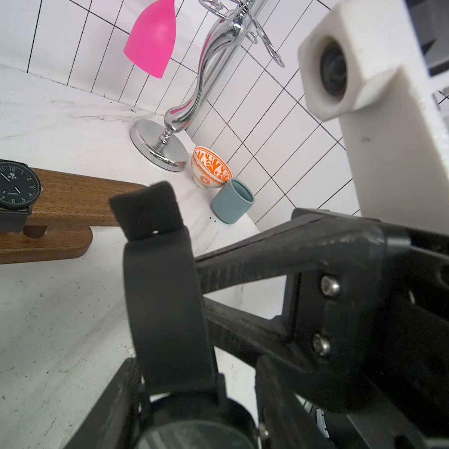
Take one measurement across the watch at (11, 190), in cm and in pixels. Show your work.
Physical span ≈ 5.6 cm
Edges: (11, 161), (11, 231)
Span in the image = 231 − 161 = 70 px
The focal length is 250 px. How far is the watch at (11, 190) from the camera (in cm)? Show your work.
Distance from the camera = focal length × physical span ÷ span in the image = 250 × 5.6 ÷ 70 = 20.0 cm
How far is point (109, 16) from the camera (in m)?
0.51
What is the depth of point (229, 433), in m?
0.07
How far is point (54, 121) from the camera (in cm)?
43.0
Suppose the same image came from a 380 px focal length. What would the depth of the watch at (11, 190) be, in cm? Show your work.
Distance from the camera = focal length × physical span ÷ span in the image = 380 × 5.6 ÷ 70 = 30.4 cm
